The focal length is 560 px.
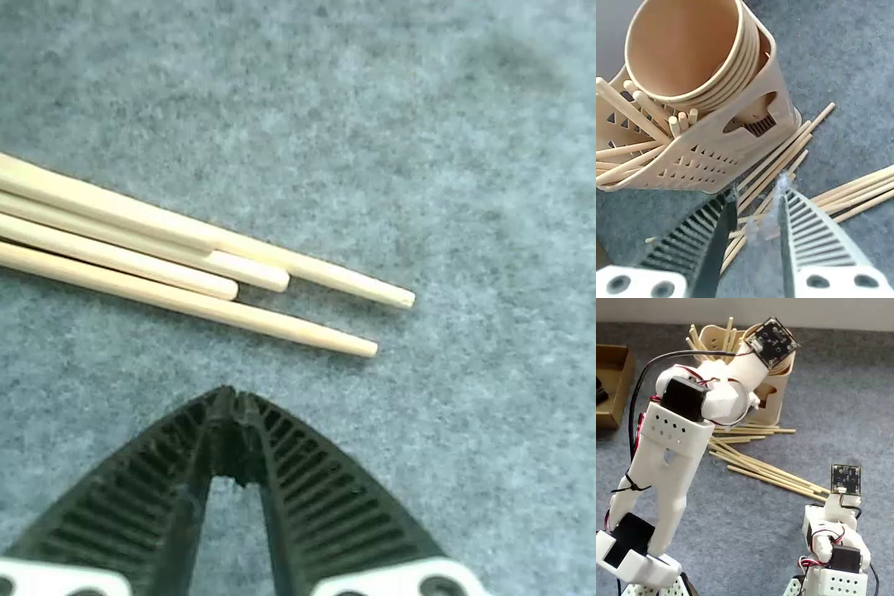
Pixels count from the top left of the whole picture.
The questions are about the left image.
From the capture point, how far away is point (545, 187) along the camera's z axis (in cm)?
15.3

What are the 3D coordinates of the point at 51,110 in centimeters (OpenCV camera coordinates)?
(-6.7, -5.1, 15.0)

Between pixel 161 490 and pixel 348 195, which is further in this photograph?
pixel 348 195

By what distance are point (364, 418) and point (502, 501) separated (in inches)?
1.50

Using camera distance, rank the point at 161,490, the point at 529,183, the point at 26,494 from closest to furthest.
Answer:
the point at 161,490 → the point at 26,494 → the point at 529,183

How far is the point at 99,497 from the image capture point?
89mm

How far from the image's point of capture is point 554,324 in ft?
0.483

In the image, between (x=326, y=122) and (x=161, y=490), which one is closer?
(x=161, y=490)

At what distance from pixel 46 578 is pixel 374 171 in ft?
0.392

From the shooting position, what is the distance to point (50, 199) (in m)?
0.138

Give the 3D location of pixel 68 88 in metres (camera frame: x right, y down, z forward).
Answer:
(-0.063, -0.057, 0.151)

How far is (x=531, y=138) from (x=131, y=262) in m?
0.112

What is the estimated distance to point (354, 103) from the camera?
15.5cm

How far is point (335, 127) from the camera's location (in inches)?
6.05

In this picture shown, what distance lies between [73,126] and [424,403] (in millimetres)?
118

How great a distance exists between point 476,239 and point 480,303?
17 millimetres

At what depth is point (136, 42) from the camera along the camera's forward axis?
0.507 ft

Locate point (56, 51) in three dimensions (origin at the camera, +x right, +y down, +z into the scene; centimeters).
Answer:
(-6.7, -6.8, 15.3)

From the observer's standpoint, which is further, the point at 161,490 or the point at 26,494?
the point at 26,494

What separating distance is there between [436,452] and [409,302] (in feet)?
0.124

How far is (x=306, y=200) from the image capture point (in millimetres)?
150

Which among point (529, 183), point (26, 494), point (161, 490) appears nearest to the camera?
point (161, 490)

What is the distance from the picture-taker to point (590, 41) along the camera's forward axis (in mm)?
162
